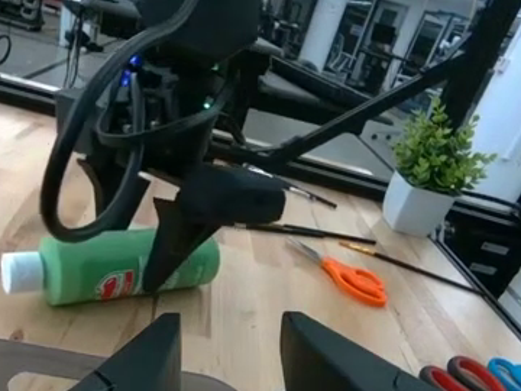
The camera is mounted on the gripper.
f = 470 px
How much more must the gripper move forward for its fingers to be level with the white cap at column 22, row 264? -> 19.0 centimeters.
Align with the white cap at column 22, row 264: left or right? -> Left.
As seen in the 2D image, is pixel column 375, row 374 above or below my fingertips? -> Below.
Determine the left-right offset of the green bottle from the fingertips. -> Left by 8.2 centimeters.
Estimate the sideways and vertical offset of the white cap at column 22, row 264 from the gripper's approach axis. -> Left by 12.3 centimeters / down by 6.0 centimeters.
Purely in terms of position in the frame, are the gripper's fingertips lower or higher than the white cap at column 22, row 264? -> Lower.
